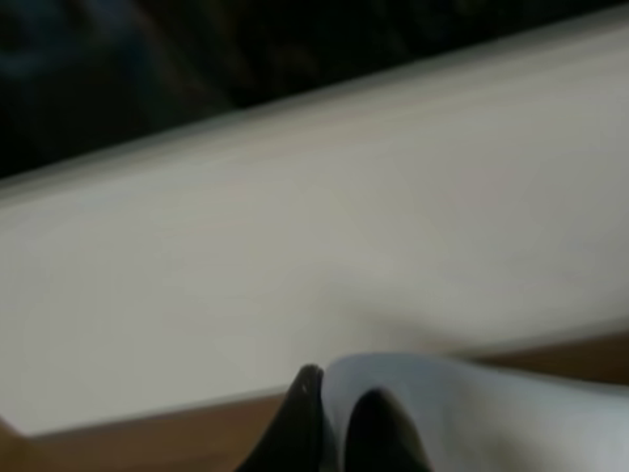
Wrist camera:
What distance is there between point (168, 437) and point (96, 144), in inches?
16.5 in
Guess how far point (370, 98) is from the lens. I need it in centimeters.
40.5 cm
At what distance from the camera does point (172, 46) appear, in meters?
0.401 m
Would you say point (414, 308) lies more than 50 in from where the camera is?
no
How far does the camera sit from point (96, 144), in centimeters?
45.8 cm
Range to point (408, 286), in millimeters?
513 mm
